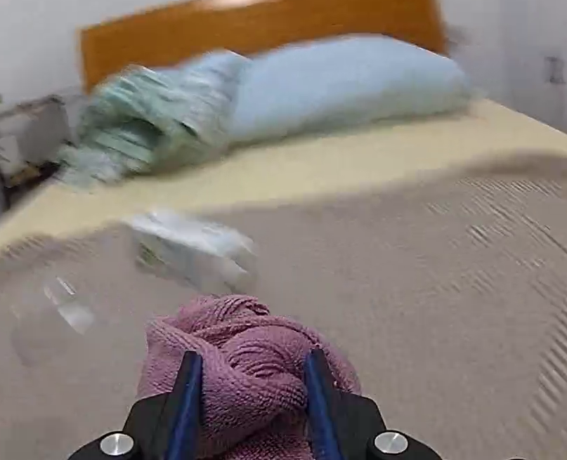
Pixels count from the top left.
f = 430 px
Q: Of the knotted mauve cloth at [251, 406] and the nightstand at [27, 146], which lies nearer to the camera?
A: knotted mauve cloth
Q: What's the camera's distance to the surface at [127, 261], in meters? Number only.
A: 0.713
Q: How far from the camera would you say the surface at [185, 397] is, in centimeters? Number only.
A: 9.3
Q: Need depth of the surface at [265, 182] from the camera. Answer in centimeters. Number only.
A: 102.6
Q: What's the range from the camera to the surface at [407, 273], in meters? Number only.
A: 0.576
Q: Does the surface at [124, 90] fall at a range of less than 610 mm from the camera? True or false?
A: false
